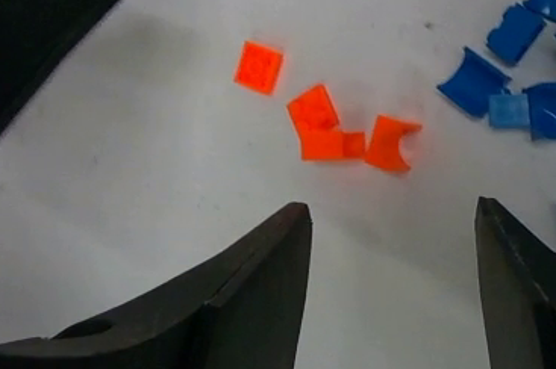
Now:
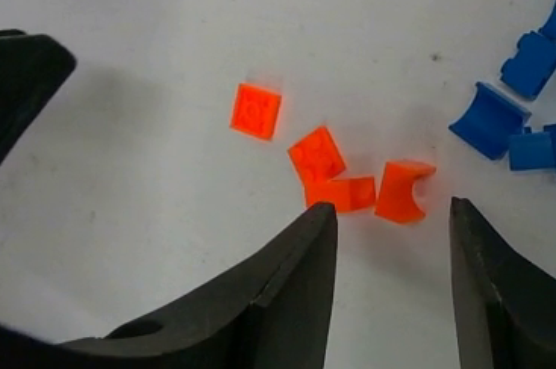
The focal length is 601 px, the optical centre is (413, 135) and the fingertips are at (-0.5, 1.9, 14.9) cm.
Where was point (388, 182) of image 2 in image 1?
[378, 133]
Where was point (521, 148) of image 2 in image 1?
[501, 108]
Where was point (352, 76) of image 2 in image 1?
[350, 38]
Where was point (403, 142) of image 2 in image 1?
[394, 100]
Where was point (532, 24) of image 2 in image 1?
out of view
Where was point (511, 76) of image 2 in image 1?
[495, 43]
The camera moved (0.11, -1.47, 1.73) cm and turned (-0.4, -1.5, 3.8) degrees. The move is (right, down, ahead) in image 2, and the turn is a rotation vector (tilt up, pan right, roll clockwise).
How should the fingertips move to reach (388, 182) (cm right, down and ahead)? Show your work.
Match in image 1: (378, 133)
Lens distortion: small
With the camera's turn undone = (378, 133) rotated by (0.4, 1.5, -3.8) degrees = (394, 131)
Shift in y = 131 − 182 = -51 px
Pixels from centre = 131 − 135 = -4 px
Depth = (focal length × move down − pixels from centre × move ahead) / shift = (601 × (-1.47) − (-4) × 1.73) / (-51) = (-883.47 − (-6.92)) / (-51) = -876.55 / (-51) = 17.2 cm
Right of the camera = (x − centre x) × depth / focal length = (388 − 413) × 17.2 / 601 = -0.7 cm
Down from the camera = (y − centre y) × depth / focal length = (182 − 135) × 17.2 / 601 = 1.3 cm
From the fingertips = (right, down, depth) − fingertips = (-0.7, 1.3, 17.2) − (-0.5, 1.9, 14.9) = (-0.2, -0.6, 2.3) cm
Would closing now pinch that exact spot? no
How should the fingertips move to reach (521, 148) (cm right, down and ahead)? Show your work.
Match in image 1: (501, 108)
Lens distortion: small
With the camera's turn undone = (501, 108) rotated by (0.4, 1.5, -3.8) degrees = (515, 97)
Shift in y = 97 − 148 = -51 px
Pixels from centre = 97 − 135 = -38 px
Depth = (focal length × move down − pixels from centre × move ahead) / shift = (601 × (-1.47) − (-38) × 1.73) / (-51) = (-883.47 − (-65.74)) / (-51) = -817.73 / (-51) = 16.0 cm
Right of the camera = (x − centre x) × depth / focal length = (521 − 413) × 16.0 / 601 = 2.9 cm
Down from the camera = (y − centre y) × depth / focal length = (148 − 135) × 16.0 / 601 = 0.3 cm
From the fingertips = (right, down, depth) − fingertips = (2.9, 0.3, 16.0) − (-0.5, 1.9, 14.9) = (3.4, -1.6, 1.1) cm
Would closing now pinch that exact spot? no
